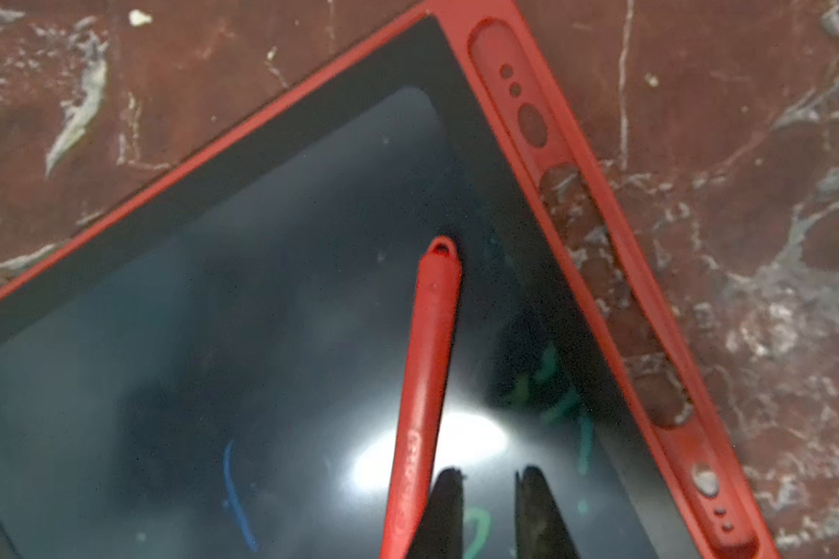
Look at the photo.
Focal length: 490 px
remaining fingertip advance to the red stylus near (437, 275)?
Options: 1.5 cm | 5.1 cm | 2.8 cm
2.8 cm
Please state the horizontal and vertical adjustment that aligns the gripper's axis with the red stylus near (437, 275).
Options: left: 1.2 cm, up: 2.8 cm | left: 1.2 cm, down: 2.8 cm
left: 1.2 cm, up: 2.8 cm
